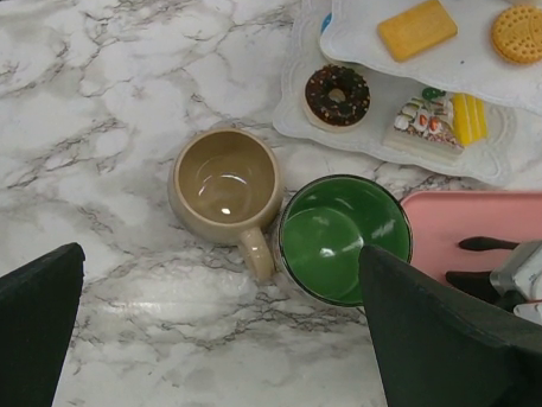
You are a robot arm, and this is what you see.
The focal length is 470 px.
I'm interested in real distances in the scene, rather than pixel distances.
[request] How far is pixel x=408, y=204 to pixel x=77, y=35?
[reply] roughly 39.4 cm
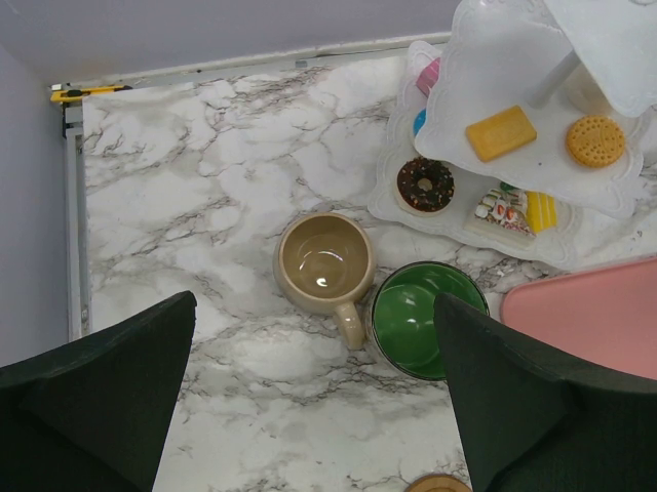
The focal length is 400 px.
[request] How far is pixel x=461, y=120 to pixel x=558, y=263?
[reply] roughly 22.0 cm
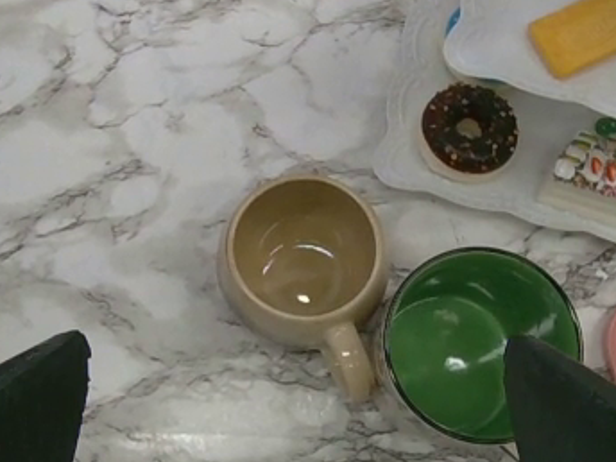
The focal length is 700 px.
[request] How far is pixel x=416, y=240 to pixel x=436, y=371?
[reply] roughly 9.2 cm
